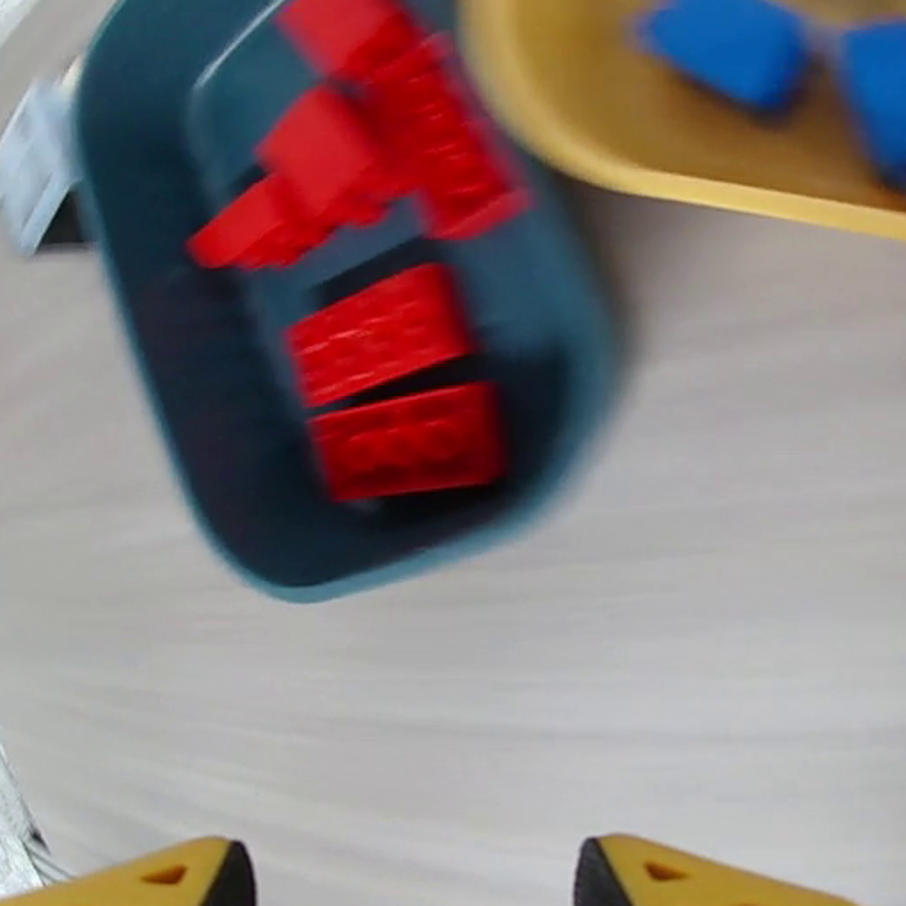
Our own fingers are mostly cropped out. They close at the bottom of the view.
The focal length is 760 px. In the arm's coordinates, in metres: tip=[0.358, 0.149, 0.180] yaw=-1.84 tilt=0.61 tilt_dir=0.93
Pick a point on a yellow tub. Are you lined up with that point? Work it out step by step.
Yellow tub: at (794, 144)
Where the gripper would land if lowered vertically: (721, 536)
Error right in the image ≈ 0.020 m
Error up in the image ≈ 0.123 m
Image right, in the arm's axes = (cos(yaw), sin(yaw)) = (cos(-1.84), sin(-1.84)) = (-0.266, -0.964)
Image up, in the arm's axes = (-sin(yaw), cos(yaw)) = (0.964, -0.266)
Move = error right * image right + error up * image up = 0.020 * (-0.266, -0.964) + 0.123 * (0.964, -0.266) = (0.113, -0.052) m
Target = tip + move = (0.358, 0.149) + (0.113, -0.052) = (0.471, 0.097) m
Length of the move = sqrt(0.113^2 + (-0.052)^2) = 0.124 m
Lined up (within 0.02 m)? 0.124 >= 0.02, so no
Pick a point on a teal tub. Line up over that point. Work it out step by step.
Teal tub: at (157, 313)
Where the gripper would land if lowered vertically: (721, 536)
Error right in the image ≈ -0.195 m
Error up in the image ≈ 0.071 m
Image right, in the arm's axes = (cos(yaw), sin(yaw)) = (cos(-1.84), sin(-1.84)) = (-0.266, -0.964)
Image up, in the arm's axes = (-sin(yaw), cos(yaw)) = (0.964, -0.266)
Move = error right * image right + error up * image up = -0.195 * (-0.266, -0.964) + 0.071 * (0.964, -0.266) = (0.120, 0.169) m
Target = tip + move = (0.358, 0.149) + (0.120, 0.169) = (0.478, 0.318) m
Length of the move = sqrt(0.120^2 + 0.169^2) = 0.207 m
Lined up before moving (within 0.02 m)? 0.207 >= 0.02, so no
